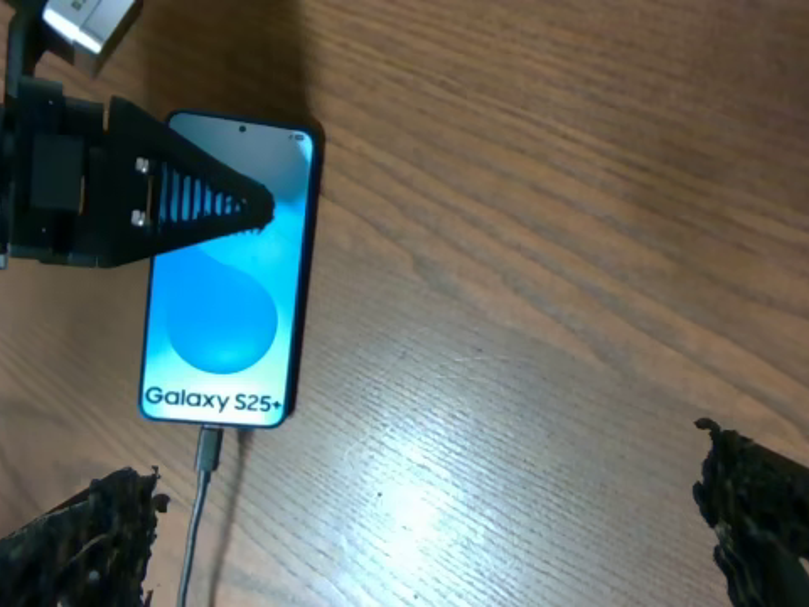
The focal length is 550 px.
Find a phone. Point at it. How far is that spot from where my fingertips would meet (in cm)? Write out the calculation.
Where the fingertips would meet: pixel (405, 501), depth ≈ 9.5 cm
Phone: pixel (228, 294), depth ≈ 28.9 cm
Ahead = object depth − fingertip depth = 28.9 − 9.5 = 19.4 cm
Right of the fingertips ≈ -9.4 cm
Down from the fingertips ≈ -3.8 cm
Straight-line distance = √(ahead² + right² + down²) = √(19.4² + (-9.4)² + (-3.8)²) = 21.9 cm
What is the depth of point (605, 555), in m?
0.242
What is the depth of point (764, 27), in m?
0.217
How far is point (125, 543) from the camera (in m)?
0.087
